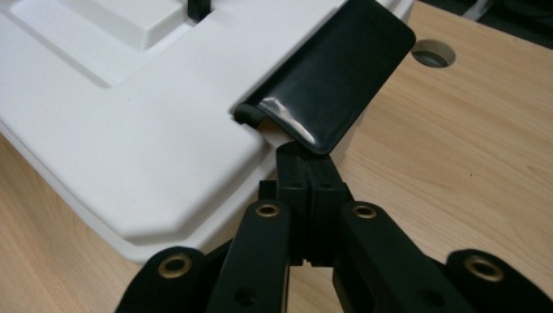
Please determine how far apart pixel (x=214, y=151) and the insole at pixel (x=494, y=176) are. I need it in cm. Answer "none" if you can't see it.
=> none
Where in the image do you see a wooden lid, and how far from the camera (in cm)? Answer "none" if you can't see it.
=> none
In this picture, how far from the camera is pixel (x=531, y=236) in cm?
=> 21.6
